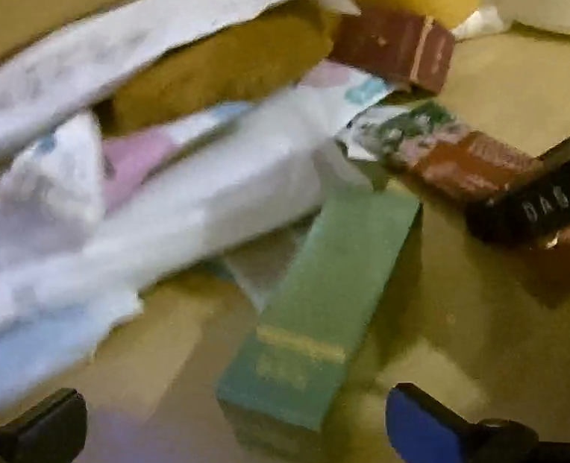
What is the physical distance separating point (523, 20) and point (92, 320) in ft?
1.300

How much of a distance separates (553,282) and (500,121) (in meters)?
0.136

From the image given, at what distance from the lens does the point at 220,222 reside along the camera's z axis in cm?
24.3

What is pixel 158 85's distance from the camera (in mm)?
252

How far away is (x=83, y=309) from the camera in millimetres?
232

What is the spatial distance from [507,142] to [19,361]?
0.287 m

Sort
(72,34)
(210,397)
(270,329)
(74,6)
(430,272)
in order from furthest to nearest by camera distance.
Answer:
(74,6), (72,34), (430,272), (210,397), (270,329)

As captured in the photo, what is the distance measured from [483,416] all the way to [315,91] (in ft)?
0.709

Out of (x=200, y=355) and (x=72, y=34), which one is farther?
(x=72, y=34)

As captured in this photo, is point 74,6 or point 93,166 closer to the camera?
point 93,166

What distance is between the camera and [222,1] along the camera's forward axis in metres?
0.275

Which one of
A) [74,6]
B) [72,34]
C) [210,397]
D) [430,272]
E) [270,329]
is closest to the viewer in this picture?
[270,329]

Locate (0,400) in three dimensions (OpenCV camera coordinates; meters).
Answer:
(-0.129, 0.077, 0.222)

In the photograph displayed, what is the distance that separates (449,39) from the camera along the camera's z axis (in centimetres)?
33.9

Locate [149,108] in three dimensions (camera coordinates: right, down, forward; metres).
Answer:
(-0.063, -0.059, 0.254)

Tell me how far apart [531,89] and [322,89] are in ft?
0.485

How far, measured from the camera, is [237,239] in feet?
0.819

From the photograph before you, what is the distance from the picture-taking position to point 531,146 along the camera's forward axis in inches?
11.89

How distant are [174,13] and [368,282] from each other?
0.180 metres

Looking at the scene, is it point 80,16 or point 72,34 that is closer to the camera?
point 72,34

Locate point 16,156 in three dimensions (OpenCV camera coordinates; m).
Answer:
(-0.129, -0.038, 0.246)

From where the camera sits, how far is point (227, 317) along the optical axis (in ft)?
0.794

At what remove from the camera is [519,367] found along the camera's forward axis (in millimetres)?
199
